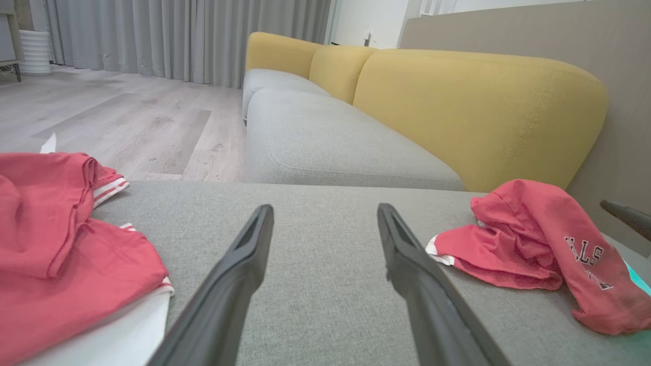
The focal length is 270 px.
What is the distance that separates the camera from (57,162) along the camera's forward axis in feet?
0.775

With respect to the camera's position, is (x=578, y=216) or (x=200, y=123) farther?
(x=200, y=123)

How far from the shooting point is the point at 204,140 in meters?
1.521

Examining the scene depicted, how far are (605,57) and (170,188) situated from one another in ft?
3.733

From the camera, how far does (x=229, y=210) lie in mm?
302

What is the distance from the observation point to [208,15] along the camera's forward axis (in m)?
2.959

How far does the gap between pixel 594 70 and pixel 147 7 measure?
3.696m

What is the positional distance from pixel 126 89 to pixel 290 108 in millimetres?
2132

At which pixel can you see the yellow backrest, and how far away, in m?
(465,109), 0.810 m

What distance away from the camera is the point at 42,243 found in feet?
0.572

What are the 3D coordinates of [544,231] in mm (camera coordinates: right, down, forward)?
(227, 51, 269)

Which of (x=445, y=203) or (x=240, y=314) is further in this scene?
(x=445, y=203)

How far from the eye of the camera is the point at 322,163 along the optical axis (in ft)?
1.972

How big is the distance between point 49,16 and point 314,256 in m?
3.979

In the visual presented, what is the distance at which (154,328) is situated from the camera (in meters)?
0.158

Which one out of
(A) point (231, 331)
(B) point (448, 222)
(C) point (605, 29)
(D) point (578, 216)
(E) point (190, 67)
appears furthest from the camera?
(E) point (190, 67)

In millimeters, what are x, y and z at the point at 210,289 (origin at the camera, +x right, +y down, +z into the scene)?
(-30, 28, 68)

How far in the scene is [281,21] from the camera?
10.398ft
